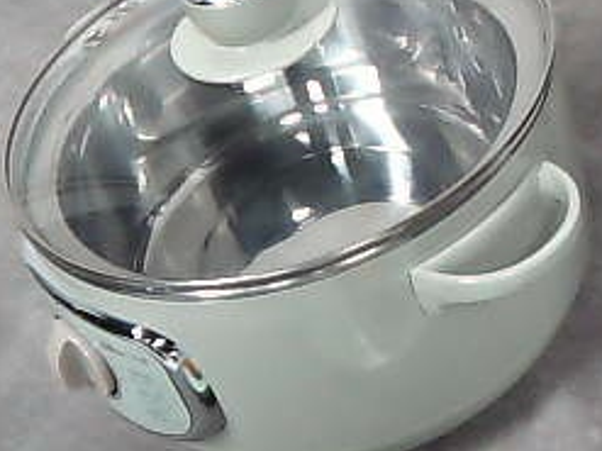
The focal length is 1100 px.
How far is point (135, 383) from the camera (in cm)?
44.8
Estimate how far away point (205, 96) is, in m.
0.54
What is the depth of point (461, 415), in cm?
47.2
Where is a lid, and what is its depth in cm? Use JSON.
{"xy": [298, 96], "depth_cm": 55.9}
